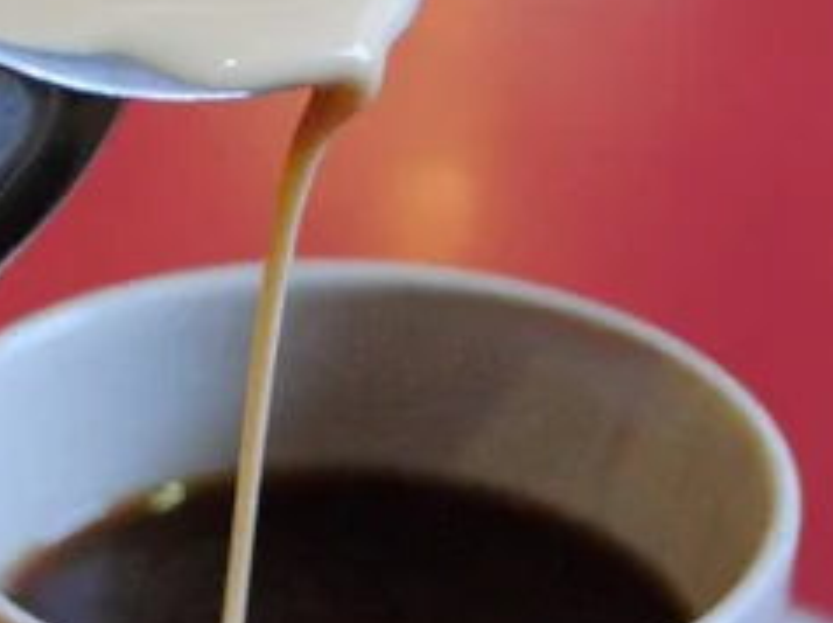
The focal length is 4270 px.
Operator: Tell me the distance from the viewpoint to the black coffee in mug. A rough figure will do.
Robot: ~44 centimeters
